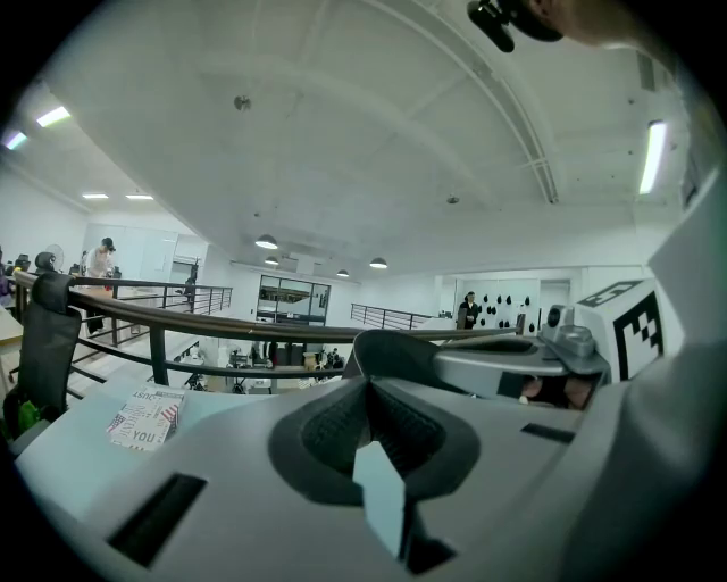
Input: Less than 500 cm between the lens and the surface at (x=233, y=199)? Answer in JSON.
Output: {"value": true}
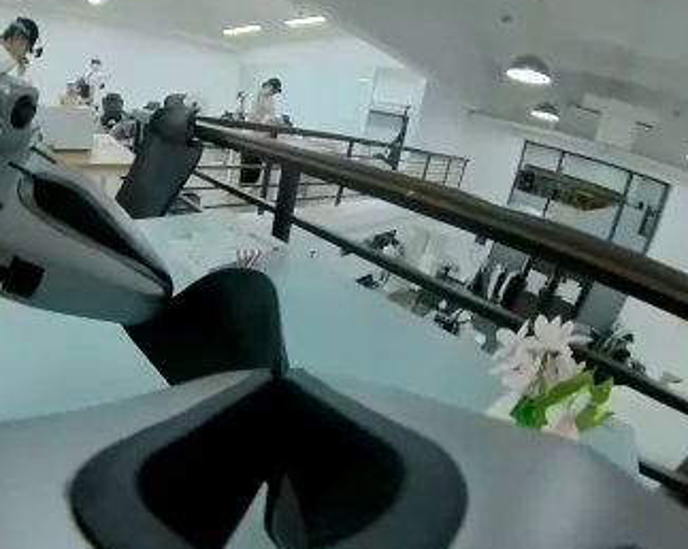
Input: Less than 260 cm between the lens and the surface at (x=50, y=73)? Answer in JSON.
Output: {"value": false}
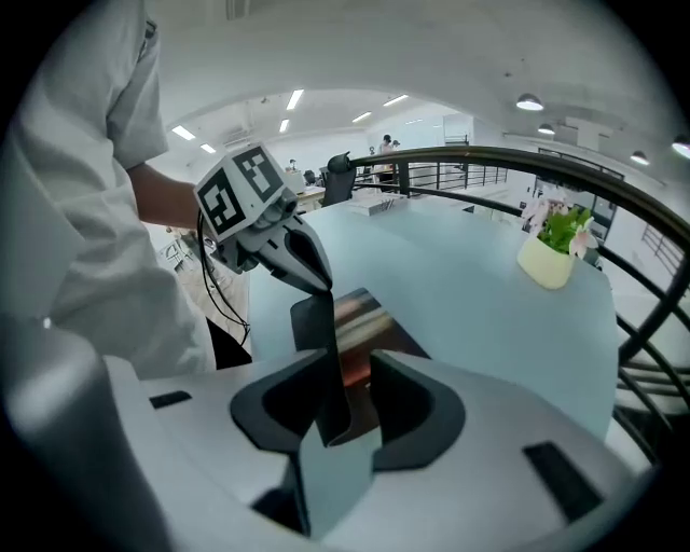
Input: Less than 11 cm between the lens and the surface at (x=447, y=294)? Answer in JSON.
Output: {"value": false}
